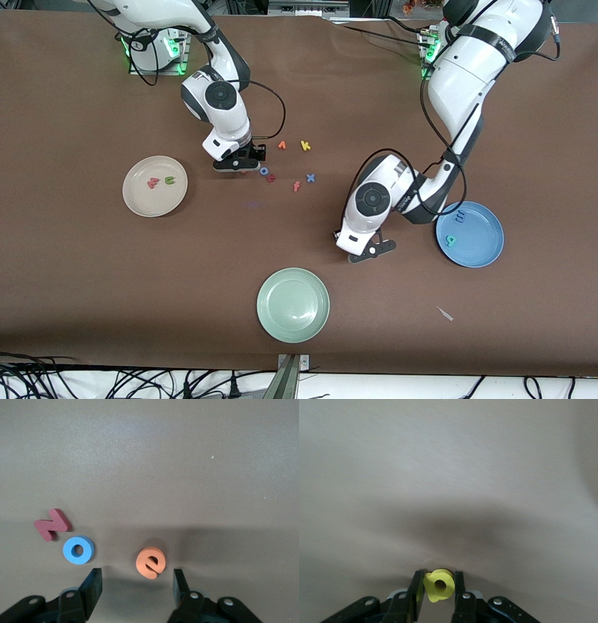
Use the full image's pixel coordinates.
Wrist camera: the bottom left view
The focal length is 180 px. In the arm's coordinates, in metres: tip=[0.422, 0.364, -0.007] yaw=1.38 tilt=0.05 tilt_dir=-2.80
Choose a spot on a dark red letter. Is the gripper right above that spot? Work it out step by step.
Dark red letter: at (52, 524)
Going straight down, the gripper lands at: (138, 576)
Offset right in the image ~ -0.074 m
Offset up in the image ~ 0.050 m
Image right, in the arm's axes = (cos(yaw), sin(yaw)) = (cos(1.38), sin(1.38)) = (0.190, 0.982)
Image up, in the arm's axes = (-sin(yaw), cos(yaw)) = (-0.982, 0.190)
Move = offset right * image right + offset up * image up = -0.074 * (0.190, 0.982) + 0.050 * (-0.982, 0.190) = (-0.063, -0.063) m
Target = tip + move = (0.422, 0.364) + (-0.063, -0.063) = (0.359, 0.301) m
Length of the move = sqrt((-0.063)**2 + (-0.063)**2) = 0.089 m
Lined up (within 0.02 m)? 0.089 >= 0.02, so no
